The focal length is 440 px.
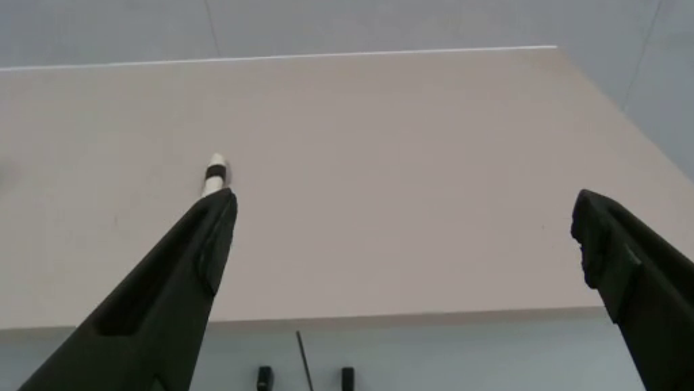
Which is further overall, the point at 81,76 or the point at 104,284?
the point at 81,76

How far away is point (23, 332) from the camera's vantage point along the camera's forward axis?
373mm

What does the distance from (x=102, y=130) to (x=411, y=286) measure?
18.28 inches

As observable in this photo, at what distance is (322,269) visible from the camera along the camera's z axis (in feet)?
1.285

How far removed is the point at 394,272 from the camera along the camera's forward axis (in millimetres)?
384

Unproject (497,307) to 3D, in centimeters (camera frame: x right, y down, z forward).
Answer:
(12.3, 9.2, 34.9)

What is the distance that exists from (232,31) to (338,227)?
1.781 feet

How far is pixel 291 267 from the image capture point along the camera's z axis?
0.396 meters

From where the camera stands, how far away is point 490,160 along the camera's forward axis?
1.629 feet

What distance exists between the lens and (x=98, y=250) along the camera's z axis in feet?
1.405

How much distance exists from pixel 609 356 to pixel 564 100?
35.1cm

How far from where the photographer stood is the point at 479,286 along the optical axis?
367 mm

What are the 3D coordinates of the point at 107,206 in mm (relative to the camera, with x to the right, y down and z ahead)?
(-250, 12, 477)

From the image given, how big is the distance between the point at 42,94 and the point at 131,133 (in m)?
0.221

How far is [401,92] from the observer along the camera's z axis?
0.626m

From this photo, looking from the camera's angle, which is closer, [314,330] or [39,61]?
[314,330]

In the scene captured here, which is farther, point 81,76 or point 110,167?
point 81,76

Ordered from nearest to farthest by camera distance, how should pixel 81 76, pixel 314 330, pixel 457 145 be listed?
1. pixel 314 330
2. pixel 457 145
3. pixel 81 76

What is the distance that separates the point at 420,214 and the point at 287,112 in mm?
257

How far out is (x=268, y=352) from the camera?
1.387 ft

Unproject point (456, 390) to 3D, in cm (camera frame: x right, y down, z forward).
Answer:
(11.9, 21.2, 46.2)

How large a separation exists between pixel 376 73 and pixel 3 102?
550mm

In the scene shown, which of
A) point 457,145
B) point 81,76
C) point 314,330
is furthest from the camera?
point 81,76
